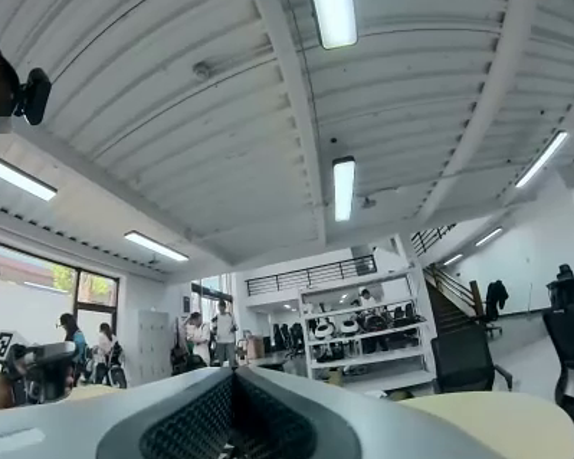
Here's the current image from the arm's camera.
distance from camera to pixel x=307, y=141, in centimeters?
The camera is 186.3 cm from pixel x=307, y=141.
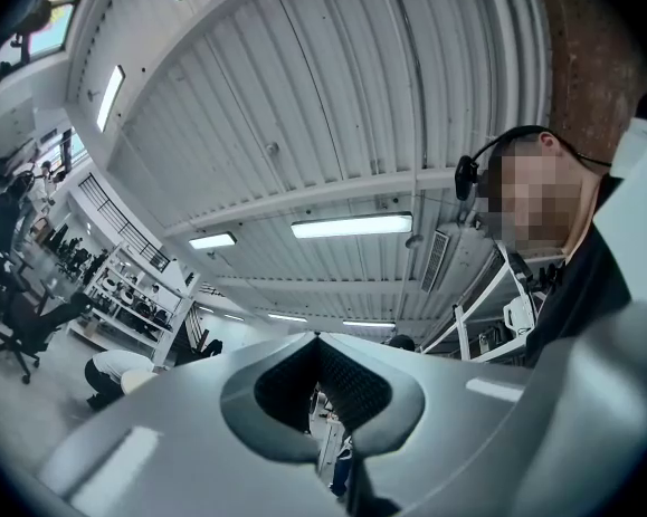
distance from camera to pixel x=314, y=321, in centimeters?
The camera is 544.5 cm from pixel x=314, y=321.
